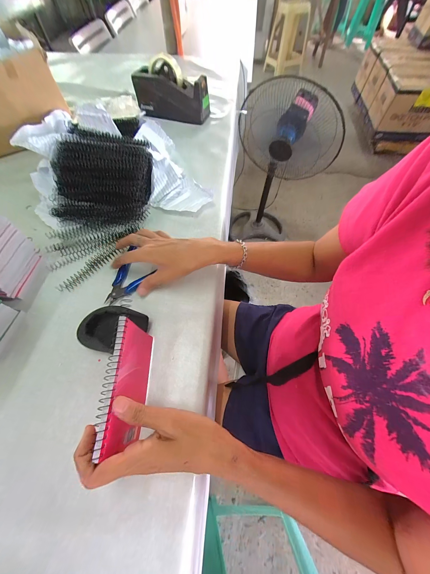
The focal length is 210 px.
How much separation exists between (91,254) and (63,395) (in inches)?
8.82

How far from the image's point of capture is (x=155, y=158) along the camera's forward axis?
0.456 meters

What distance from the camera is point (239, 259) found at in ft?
1.058

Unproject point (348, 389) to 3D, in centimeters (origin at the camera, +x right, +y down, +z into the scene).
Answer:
(14.4, 11.1, 23.2)

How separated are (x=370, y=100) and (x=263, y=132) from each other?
4.241 ft

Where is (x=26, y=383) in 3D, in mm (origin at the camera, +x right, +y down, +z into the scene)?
(-251, 128, 285)

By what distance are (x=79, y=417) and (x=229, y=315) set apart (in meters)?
0.371

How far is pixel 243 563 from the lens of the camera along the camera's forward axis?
0.757 metres

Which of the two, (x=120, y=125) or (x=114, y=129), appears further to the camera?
(x=120, y=125)

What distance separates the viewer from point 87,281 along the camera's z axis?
35.5 cm

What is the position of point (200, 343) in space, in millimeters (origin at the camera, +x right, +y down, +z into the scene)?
(-22, 83, 315)

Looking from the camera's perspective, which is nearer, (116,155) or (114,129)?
(116,155)

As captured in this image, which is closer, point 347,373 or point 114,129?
point 347,373

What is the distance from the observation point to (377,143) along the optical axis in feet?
5.087

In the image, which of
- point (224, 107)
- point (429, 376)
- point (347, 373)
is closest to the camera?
point (429, 376)

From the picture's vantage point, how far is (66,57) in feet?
3.324

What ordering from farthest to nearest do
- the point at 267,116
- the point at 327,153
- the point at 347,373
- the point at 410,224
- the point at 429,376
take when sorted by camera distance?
1. the point at 327,153
2. the point at 267,116
3. the point at 347,373
4. the point at 410,224
5. the point at 429,376

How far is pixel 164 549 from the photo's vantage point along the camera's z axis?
21.0 cm

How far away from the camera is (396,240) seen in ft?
0.657

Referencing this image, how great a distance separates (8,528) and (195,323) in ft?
0.924

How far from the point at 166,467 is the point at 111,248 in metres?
0.331

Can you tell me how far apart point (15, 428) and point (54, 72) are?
1616mm

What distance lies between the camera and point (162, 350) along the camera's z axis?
1.005ft
